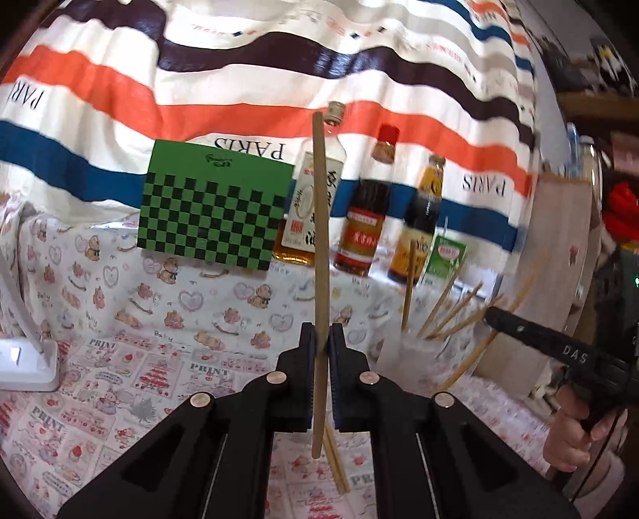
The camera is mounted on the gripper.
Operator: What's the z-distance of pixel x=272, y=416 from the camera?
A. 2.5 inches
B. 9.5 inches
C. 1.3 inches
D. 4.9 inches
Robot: A
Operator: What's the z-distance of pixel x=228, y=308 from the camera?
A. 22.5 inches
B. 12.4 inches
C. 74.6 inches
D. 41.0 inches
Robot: B
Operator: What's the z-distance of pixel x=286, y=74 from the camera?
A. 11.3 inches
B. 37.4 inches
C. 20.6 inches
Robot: A
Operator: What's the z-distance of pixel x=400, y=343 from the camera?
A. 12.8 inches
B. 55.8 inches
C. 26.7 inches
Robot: A
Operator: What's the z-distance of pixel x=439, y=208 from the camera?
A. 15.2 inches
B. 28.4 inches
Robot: A
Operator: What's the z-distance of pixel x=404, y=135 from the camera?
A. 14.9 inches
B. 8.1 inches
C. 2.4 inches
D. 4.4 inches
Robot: A
